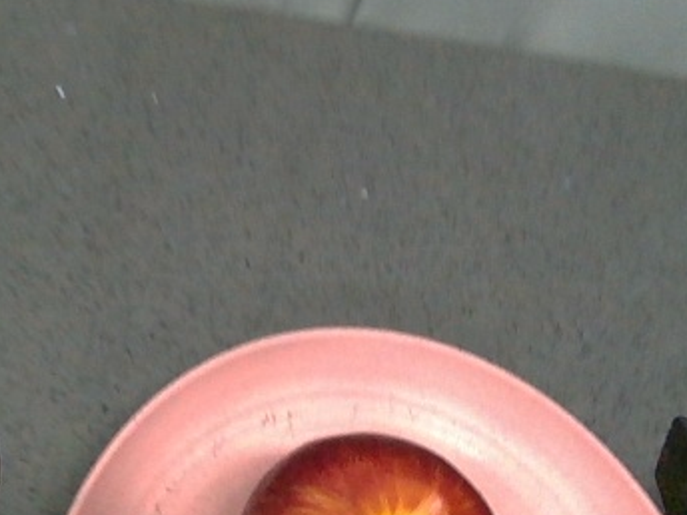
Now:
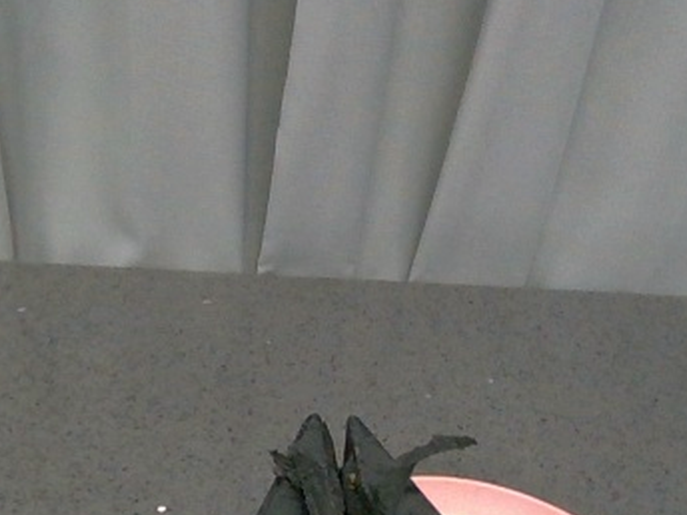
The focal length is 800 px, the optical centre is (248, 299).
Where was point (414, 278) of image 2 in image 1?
[361, 20]
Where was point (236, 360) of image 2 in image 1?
[104, 122]
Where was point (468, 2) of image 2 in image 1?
out of view
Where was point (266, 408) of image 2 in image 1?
[141, 199]
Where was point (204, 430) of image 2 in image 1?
[48, 228]
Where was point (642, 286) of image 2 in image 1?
[642, 60]
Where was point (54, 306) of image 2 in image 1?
out of view
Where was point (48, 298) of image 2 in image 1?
out of view
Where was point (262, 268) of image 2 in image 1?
out of view
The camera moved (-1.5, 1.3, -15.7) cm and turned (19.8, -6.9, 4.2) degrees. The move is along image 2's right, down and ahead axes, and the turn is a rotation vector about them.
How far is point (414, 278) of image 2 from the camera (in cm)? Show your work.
Match in image 1: (361, 20)
Lens distortion: small
Corrected for the turn = (361, 20) rotated by (-19.8, 6.9, -4.2) degrees = (442, 294)
Shift in x = 442 - 414 = 28 px
Pixels from centre = 442 - 248 = 194 px
Depth = (focal length * move right - pixels from centre * move ahead) / shift = (800 * (-1.5) - 194 * (-15.7)) / 28 = (-1200 - (-3045.8)) / 28 = 1845.8 / 28 = 65.9 cm
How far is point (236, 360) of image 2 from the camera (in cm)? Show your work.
Match in image 1: (104, 122)
Lens distortion: small
Corrected for the turn = (104, 122) rotated by (-19.8, 6.9, -4.2) degrees = (202, 410)
Shift in y = 410 - 360 = 50 px
Pixels from centre = 410 - 299 = 111 px
Depth = (focal length * move down - pixels from centre * move ahead) / shift = (800 * 1.3 - 111 * (-15.7)) / 50 = (1040 - (-1742.7)) / 50 = 2782.7 / 50 = 55.7 cm
